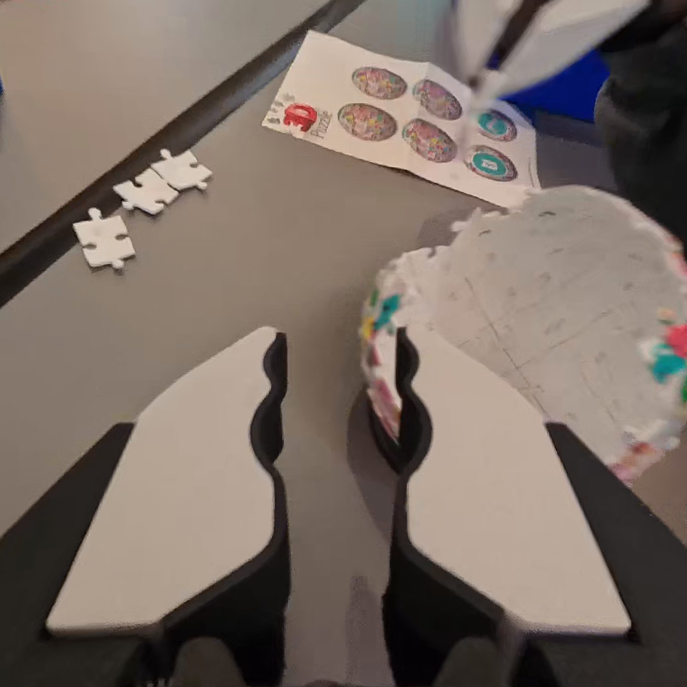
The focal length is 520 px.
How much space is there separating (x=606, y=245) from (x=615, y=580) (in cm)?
14.0

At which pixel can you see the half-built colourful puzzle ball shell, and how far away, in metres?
(553,307), 0.180 metres

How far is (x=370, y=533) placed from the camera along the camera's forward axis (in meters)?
0.228

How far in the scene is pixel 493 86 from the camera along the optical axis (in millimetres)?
169

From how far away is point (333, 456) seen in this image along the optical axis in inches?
9.66

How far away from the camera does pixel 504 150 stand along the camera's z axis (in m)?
0.430

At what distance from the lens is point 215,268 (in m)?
0.293

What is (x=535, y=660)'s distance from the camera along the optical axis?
0.193 ft

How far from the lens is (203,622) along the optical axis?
0.207 feet

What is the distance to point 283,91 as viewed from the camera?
40.3 centimetres

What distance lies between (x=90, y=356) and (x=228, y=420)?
181 millimetres

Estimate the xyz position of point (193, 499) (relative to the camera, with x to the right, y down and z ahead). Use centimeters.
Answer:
(-2.3, 2.4, 7.7)

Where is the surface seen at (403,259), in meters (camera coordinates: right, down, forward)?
(0.023, -0.031, 0.201)
